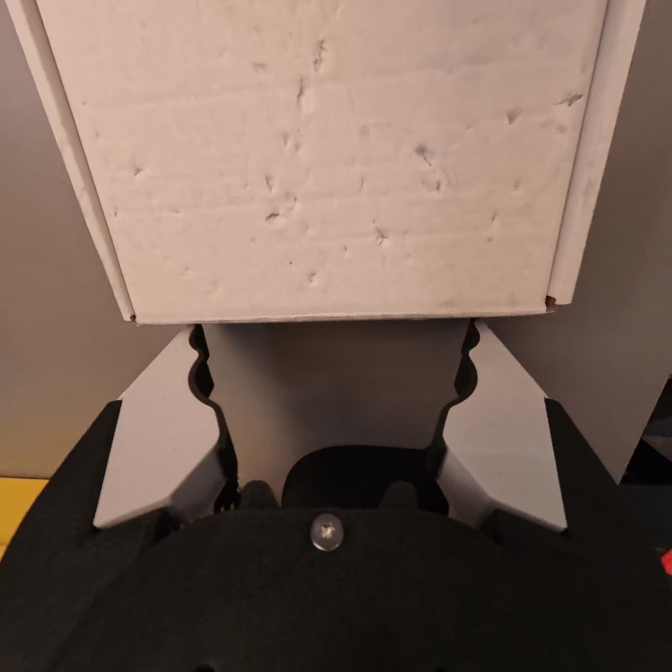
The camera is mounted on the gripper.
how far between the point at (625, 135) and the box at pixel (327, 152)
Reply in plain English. They're about 0.132 metres apart.
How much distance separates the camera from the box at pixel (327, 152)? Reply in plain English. The box at pixel (327, 152) sits about 0.082 metres away.
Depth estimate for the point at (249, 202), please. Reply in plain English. I'd estimate 0.089 metres.
